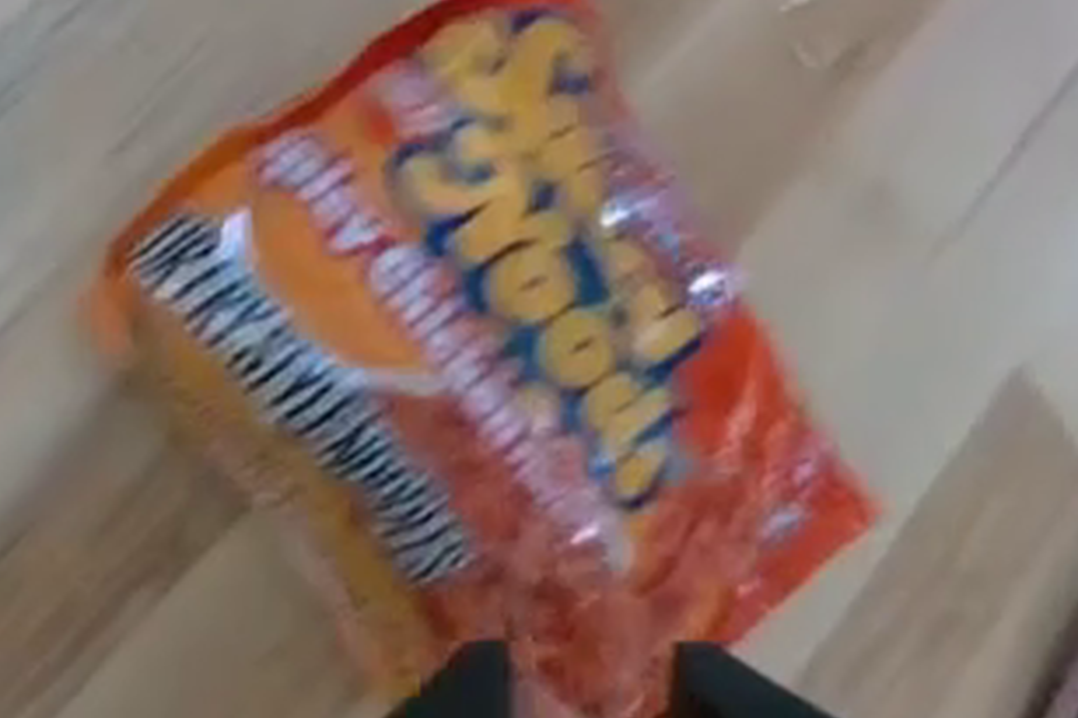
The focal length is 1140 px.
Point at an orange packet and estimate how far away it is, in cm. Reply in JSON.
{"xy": [460, 383], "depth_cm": 18.5}
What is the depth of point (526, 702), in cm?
19.3
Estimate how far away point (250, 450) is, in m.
0.18
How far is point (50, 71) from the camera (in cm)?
19.3
